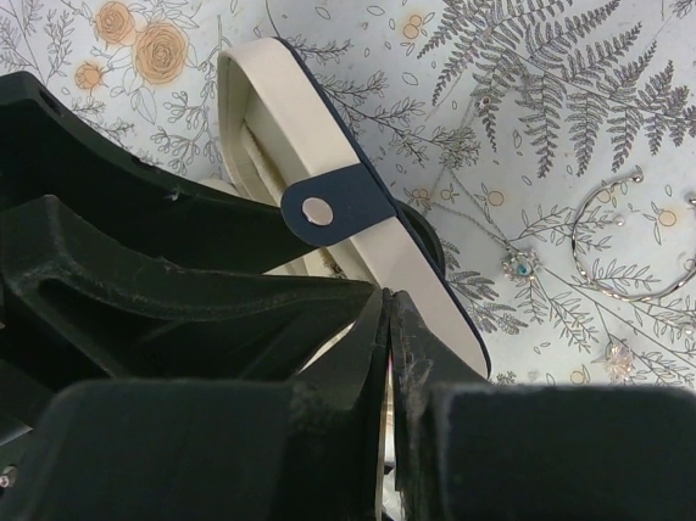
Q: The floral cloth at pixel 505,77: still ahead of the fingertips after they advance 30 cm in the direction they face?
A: Nope
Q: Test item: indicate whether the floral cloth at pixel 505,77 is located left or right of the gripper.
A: right
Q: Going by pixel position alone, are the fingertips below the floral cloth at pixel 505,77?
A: Yep
